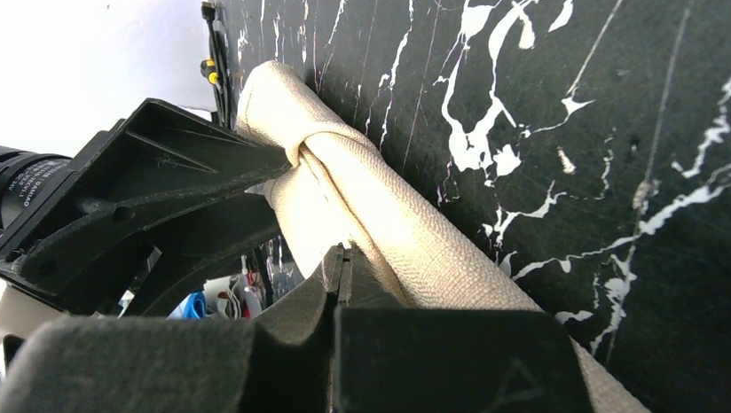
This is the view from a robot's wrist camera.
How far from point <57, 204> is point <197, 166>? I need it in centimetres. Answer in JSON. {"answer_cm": 5.6}
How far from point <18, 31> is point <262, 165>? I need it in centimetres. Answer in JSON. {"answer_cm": 54.7}
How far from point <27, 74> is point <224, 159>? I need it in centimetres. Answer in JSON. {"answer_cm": 55.4}
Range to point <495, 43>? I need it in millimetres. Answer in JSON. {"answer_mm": 85}
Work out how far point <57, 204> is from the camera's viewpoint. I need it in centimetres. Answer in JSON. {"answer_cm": 15.4}
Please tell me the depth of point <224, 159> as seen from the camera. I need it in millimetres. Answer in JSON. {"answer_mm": 182}
